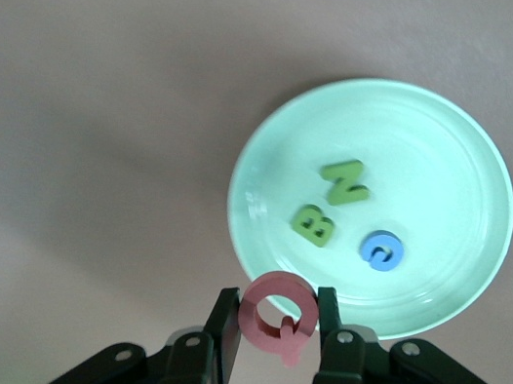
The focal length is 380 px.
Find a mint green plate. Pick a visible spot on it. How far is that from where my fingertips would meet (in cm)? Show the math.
Where the fingertips would meet: at (277, 307), depth ≈ 16.4 cm
Mint green plate: at (435, 178), depth ≈ 27.1 cm
Ahead = object depth - fingertip depth = 27.1 - 16.4 = 10.7 cm
Right of the fingertips ≈ 10.6 cm
Down from the fingertips ≈ -5.3 cm
Total distance = √(ahead² + right² + down²) = √(10.7² + 10.6² + (-5.3)²) = 16.0 cm
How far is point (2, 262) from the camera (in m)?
0.350
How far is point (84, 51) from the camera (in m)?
0.283
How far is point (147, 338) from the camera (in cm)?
35.3
